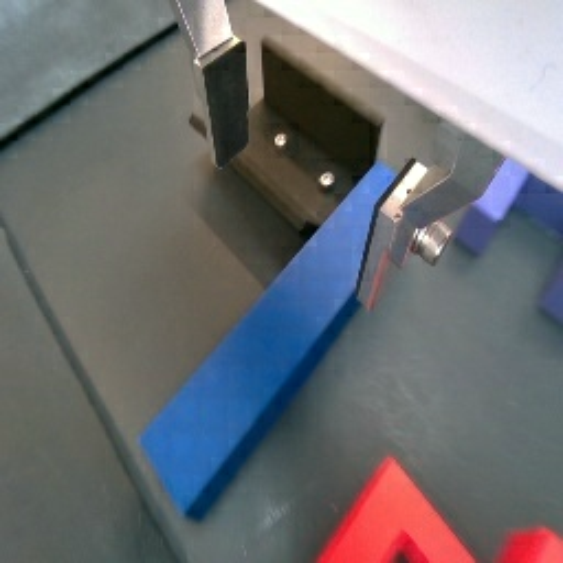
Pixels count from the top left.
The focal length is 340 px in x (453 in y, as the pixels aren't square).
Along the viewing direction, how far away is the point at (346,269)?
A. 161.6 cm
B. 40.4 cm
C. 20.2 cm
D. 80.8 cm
C.

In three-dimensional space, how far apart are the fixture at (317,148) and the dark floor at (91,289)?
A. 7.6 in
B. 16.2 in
A.

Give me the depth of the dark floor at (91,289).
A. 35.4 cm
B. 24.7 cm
B.

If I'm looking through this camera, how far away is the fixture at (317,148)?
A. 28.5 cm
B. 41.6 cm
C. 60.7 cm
A.

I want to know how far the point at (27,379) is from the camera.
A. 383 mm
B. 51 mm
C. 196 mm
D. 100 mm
C.

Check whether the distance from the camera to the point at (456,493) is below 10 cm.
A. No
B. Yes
A.

